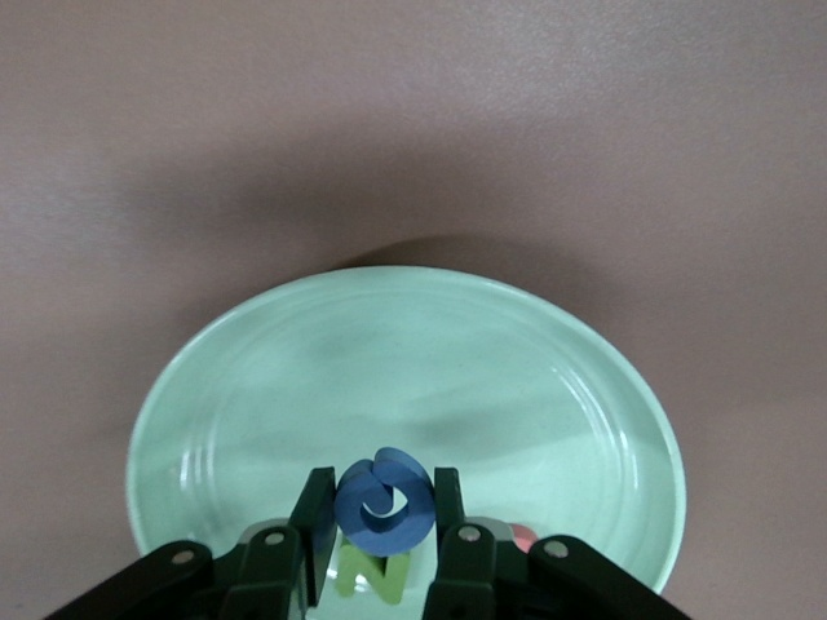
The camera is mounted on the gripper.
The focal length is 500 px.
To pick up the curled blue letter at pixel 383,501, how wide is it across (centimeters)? 3.1 cm
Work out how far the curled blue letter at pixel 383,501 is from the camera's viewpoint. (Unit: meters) 0.145 m
